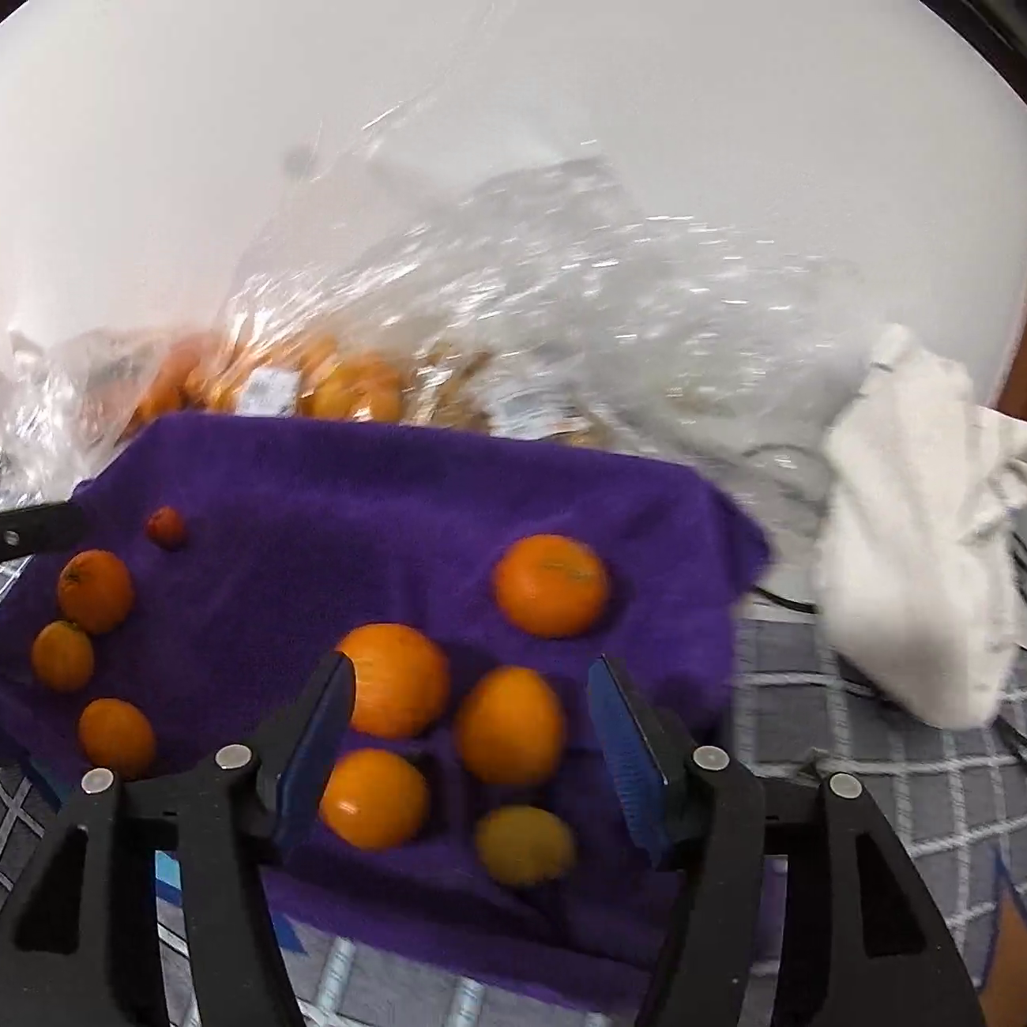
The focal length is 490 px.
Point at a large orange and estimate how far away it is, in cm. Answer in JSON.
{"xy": [396, 678], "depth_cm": 14.9}
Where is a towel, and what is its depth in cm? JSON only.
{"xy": [384, 505], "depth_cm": 24.3}
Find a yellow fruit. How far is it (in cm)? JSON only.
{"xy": [526, 844], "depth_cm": 11.8}
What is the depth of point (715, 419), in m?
0.27
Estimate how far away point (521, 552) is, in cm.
18.5
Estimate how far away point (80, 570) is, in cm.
17.6
